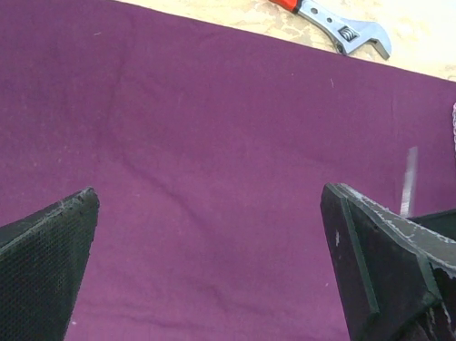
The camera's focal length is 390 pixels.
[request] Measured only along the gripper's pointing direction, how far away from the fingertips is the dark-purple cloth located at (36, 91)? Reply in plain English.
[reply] Counting only the direction the gripper points, the dark-purple cloth located at (36, 91) is ahead of the jaw tips by 19 centimeters.
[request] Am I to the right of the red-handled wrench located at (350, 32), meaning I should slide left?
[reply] no
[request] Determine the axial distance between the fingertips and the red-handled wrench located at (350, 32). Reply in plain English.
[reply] Ignoring sideways offset, the red-handled wrench located at (350, 32) is ahead of the fingertips along the gripper's axis by 31 centimeters.
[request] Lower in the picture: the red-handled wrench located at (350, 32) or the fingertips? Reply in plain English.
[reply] In the picture, the fingertips appear lower than the red-handled wrench located at (350, 32).
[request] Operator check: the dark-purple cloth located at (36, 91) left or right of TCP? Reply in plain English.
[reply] To line up with the dark-purple cloth located at (36, 91), the gripper must shift left.
